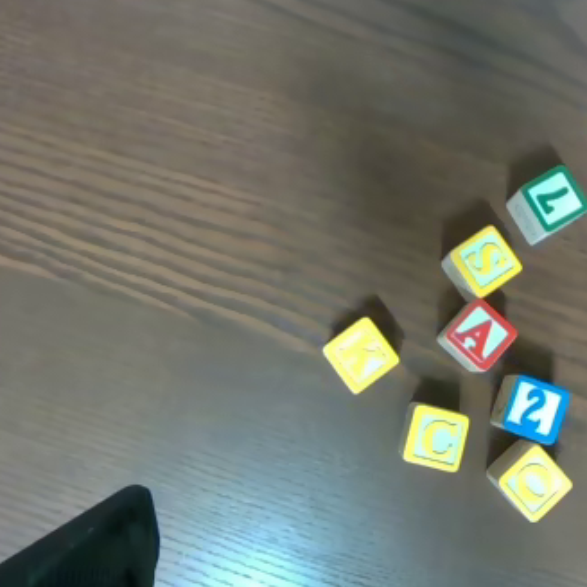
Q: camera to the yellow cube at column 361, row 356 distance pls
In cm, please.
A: roughly 30.6 centimetres
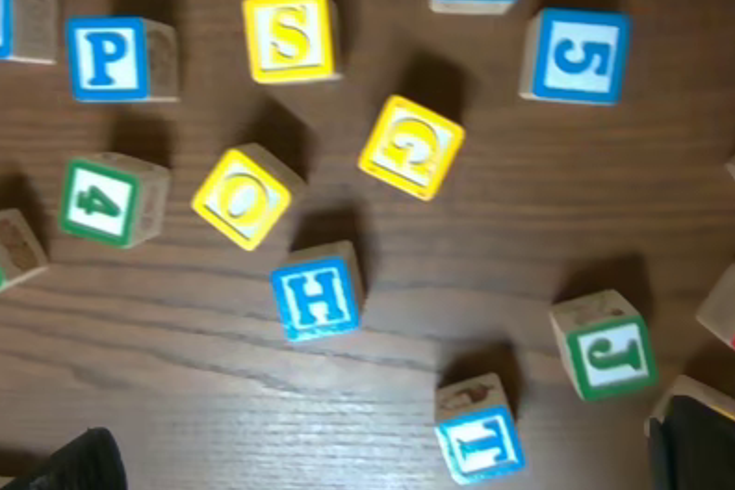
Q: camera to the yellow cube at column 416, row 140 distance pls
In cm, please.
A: roughly 22.0 centimetres
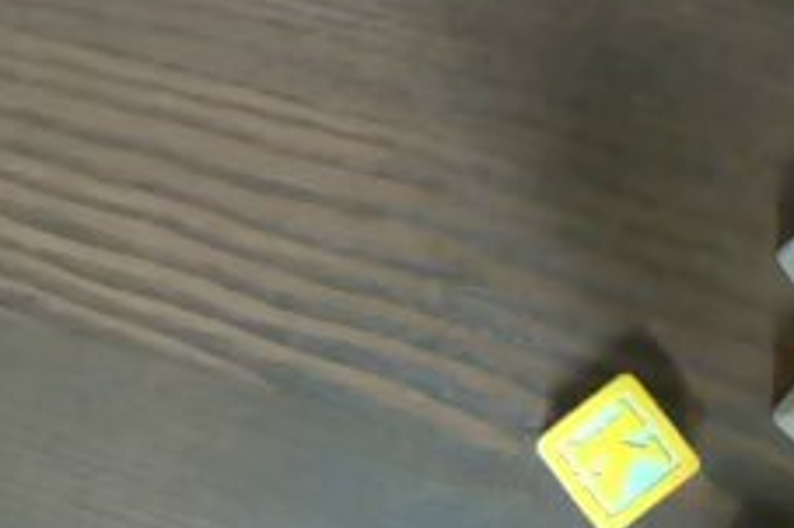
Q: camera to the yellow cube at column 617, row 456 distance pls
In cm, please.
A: roughly 28.1 centimetres
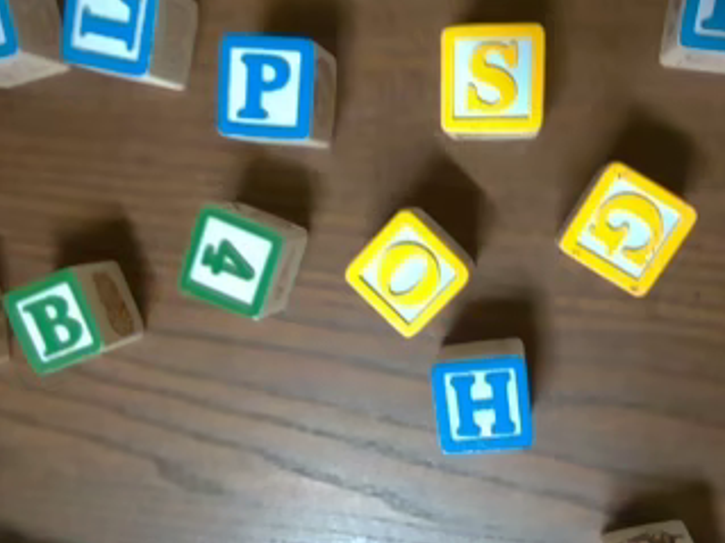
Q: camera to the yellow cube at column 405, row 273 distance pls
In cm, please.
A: roughly 23.1 centimetres
